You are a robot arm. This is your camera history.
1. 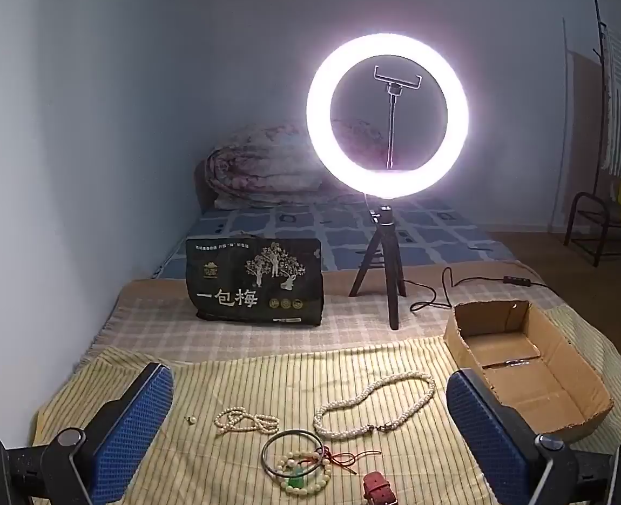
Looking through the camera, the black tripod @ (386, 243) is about 540 millimeters away.
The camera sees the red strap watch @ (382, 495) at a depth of 223 millimeters.
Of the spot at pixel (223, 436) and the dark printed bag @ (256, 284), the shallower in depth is the spot at pixel (223, 436).
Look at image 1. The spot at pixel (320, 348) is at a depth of 493 millimeters.
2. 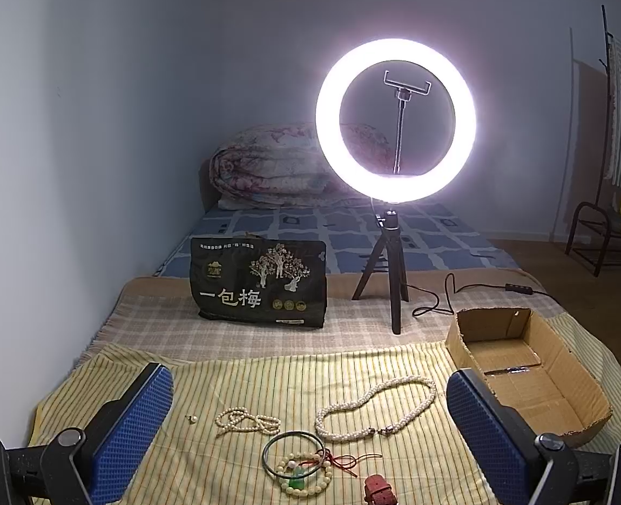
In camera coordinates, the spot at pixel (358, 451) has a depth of 322 millimeters.
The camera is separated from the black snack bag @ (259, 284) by 539 millimeters.
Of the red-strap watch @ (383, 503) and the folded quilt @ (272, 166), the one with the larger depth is the folded quilt.
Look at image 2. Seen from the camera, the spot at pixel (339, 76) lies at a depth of 418 millimeters.
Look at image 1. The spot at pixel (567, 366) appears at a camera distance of 355 millimeters.
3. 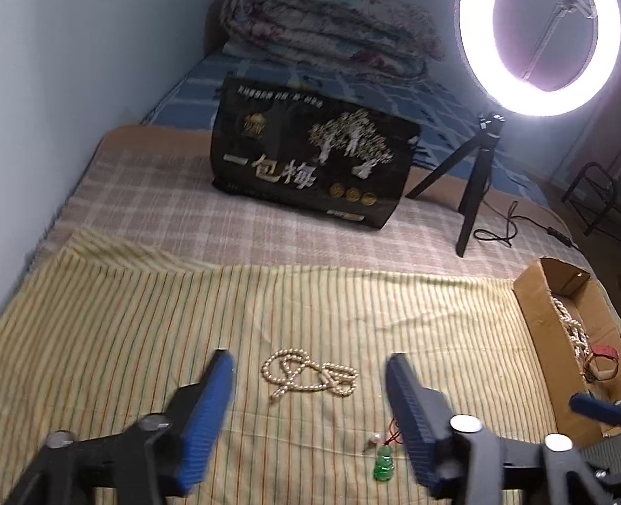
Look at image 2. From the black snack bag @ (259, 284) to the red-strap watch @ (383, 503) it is 387 millimeters.
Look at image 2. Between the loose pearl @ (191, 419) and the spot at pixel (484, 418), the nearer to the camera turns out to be the spot at pixel (484, 418).
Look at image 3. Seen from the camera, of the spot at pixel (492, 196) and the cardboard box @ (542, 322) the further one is the spot at pixel (492, 196).
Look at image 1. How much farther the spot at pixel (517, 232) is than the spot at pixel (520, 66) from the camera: 434 millimeters.
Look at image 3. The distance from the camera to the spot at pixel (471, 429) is 66 millimeters.
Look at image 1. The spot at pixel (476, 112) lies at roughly 1606 millimeters from the camera.
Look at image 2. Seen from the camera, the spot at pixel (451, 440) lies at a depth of 321 millimeters.
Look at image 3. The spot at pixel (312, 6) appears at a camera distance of 806 millimeters.
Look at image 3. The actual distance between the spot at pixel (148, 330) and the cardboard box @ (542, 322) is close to 433 millimeters.
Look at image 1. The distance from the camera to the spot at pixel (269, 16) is 1341 millimeters.
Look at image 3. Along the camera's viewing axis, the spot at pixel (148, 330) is 253 millimeters out.
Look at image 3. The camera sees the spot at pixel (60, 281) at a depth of 254 millimeters.
